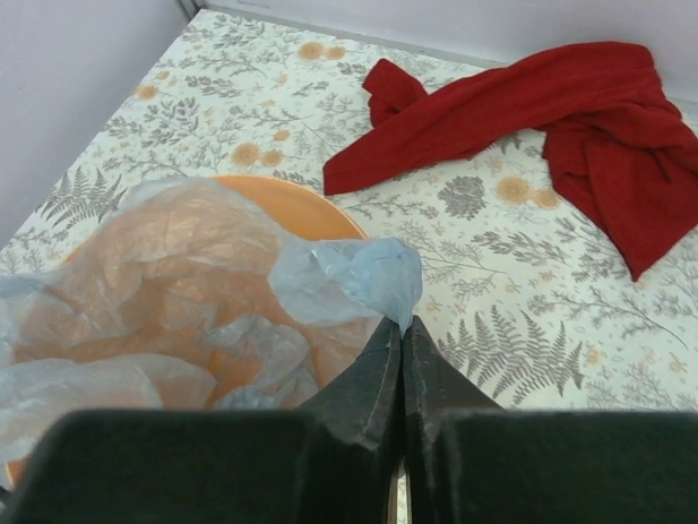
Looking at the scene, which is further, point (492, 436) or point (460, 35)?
point (460, 35)

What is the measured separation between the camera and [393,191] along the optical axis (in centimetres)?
60.2

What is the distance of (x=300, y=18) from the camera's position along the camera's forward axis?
2.547 ft

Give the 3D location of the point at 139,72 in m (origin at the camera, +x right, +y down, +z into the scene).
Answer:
(-0.337, -0.308, 0.838)

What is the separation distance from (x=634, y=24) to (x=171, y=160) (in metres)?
0.612

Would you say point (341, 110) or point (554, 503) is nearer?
point (554, 503)

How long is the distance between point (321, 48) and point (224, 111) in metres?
0.173

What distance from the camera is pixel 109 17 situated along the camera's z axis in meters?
0.766

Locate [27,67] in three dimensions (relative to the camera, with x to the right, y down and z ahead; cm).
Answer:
(-42.0, -25.7, 69.5)

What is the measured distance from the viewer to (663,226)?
48.5 centimetres

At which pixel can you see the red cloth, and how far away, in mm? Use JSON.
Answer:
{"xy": [589, 138], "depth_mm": 553}

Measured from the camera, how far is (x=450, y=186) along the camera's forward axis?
588 millimetres

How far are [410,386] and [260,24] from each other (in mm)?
826

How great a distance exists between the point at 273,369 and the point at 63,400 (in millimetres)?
110

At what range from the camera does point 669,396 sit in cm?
43.1

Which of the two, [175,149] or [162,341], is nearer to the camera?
[162,341]

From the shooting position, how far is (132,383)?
282 mm

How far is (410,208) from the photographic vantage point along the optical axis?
23.11 inches
